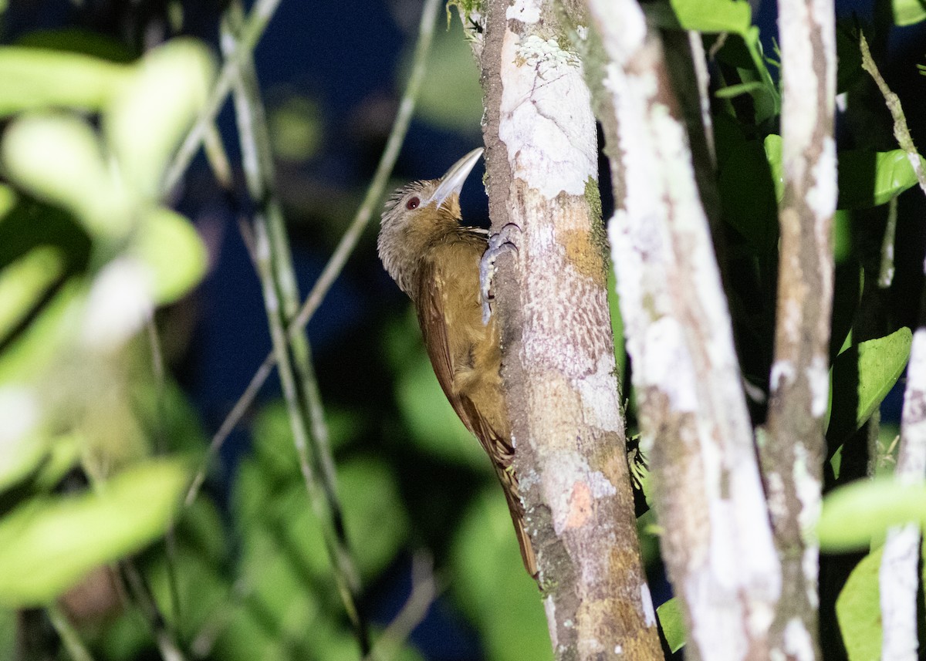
(1) How far back from the lens is the bird?
Solution: The photo places the bird at a depth of 64.6 cm.
